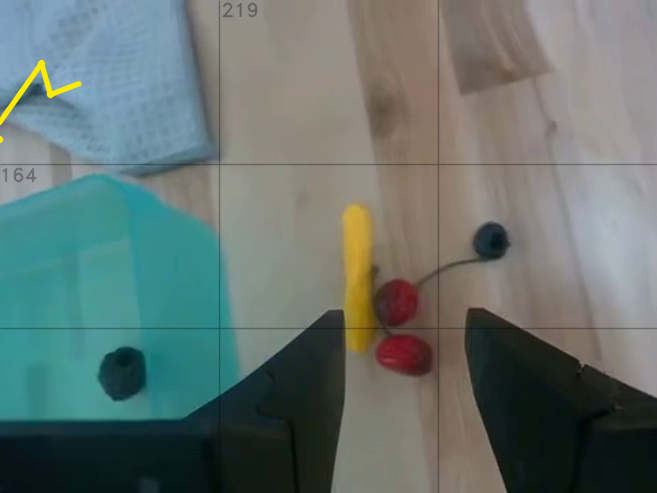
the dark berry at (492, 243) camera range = 18.0 cm.
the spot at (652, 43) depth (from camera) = 17.2 cm.
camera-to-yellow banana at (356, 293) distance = 19.4 cm.
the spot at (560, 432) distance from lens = 6.2 cm.
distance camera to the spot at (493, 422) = 8.5 cm.
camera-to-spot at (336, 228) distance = 21.1 cm.
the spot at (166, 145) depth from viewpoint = 23.6 cm.
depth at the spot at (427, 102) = 20.2 cm.
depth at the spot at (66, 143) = 25.9 cm.
